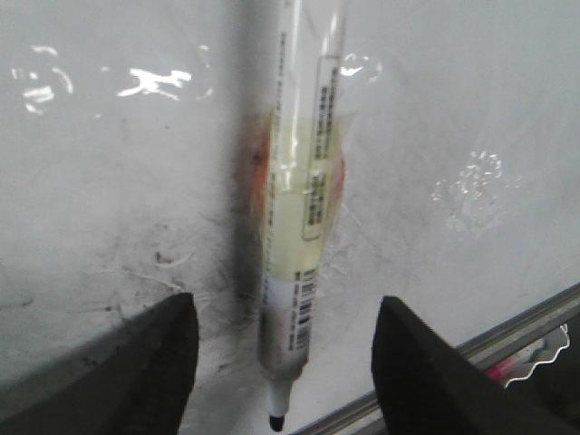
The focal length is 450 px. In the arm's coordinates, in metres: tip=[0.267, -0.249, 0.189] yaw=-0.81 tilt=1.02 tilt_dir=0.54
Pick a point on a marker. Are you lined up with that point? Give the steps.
Marker: at (304, 168)
Where the gripper would land if lowered straight down: (282, 332)
Offset right in the picture ≈ -0.009 m (as if seen from straight overhead; perspective puts the point's pixel right of the landing spot)
Offset up in the picture ≈ 0.027 m
Picture right, in the arm's axes = (cos(yaw), sin(yaw)) = (cos(-0.81), sin(-0.81)) = (0.689, -0.724)
Picture up, in the arm's axes = (-sin(yaw), cos(yaw)) = (0.724, 0.689)
Move = offset right × picture right + offset up × picture up = -0.009 × (0.689, -0.724) + 0.027 × (0.724, 0.689) = (0.013, 0.025) m
Target = tip + move = (0.267, -0.249) + (0.013, 0.025) = (0.280, -0.224) m
Distance to move = √(0.013² + 0.025²) = 0.028 m
Lined up (within 0.02 m)? 0.028 ≥ 0.02, so no
